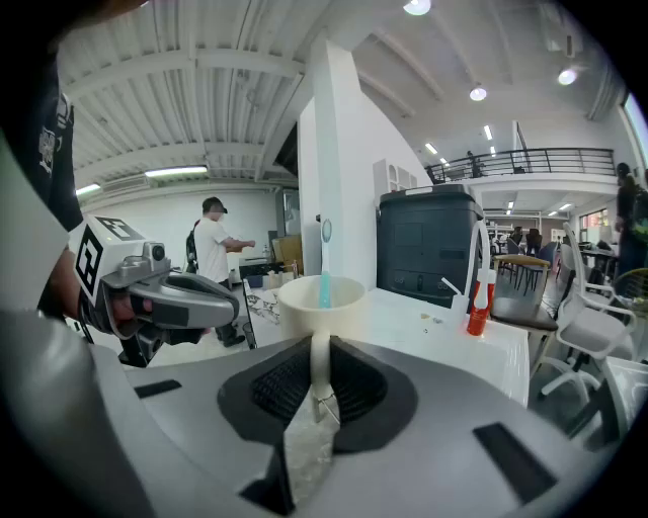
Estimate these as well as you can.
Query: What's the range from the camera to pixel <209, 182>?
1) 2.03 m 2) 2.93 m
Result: 2) 2.93 m
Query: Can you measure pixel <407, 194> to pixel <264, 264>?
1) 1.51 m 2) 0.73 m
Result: 1) 1.51 m
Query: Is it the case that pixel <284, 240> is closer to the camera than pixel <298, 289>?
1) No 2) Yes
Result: 1) No
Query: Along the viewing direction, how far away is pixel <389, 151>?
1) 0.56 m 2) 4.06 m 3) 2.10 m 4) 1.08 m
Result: 3) 2.10 m
